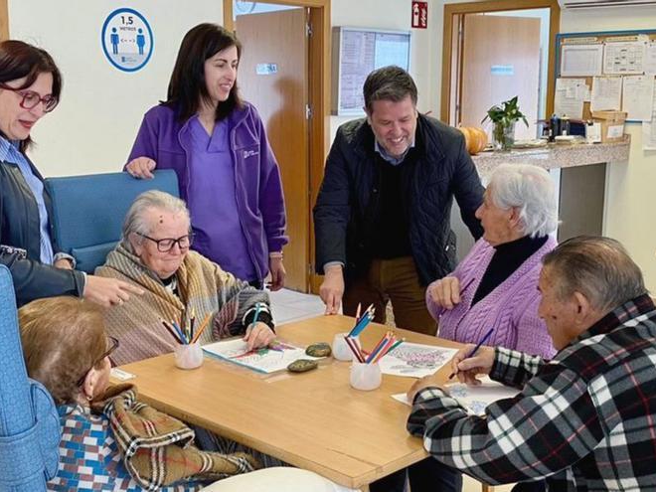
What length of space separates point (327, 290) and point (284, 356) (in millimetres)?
525

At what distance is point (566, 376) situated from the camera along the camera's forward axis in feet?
4.97

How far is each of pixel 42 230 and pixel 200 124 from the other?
76 centimetres

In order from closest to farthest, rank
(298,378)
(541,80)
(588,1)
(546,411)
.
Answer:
1. (546,411)
2. (298,378)
3. (588,1)
4. (541,80)

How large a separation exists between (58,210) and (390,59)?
392 cm

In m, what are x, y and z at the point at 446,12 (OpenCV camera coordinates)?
(0.87, -1.71, 6.36)

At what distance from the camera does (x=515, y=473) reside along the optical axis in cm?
156

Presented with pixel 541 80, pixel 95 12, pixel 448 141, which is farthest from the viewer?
pixel 541 80

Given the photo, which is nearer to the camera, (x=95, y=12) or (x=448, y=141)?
(x=448, y=141)

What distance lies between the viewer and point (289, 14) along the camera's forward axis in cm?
569

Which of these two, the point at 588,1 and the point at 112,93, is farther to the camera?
the point at 588,1

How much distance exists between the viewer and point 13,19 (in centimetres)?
394

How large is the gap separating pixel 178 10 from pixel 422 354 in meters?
3.00

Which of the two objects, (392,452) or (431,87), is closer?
(392,452)

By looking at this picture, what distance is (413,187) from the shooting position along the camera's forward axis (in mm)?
2884

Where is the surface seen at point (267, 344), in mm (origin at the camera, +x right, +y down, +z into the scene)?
(-165, 269, 2370)

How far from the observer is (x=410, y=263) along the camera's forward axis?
2.93 m

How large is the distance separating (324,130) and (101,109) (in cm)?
177

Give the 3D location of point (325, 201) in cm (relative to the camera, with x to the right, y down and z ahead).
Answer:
(-1, -15, 298)

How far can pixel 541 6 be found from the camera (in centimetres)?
593

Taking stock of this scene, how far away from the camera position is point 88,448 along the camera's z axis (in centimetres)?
157

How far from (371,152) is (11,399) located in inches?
70.4

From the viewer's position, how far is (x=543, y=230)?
94.2 inches
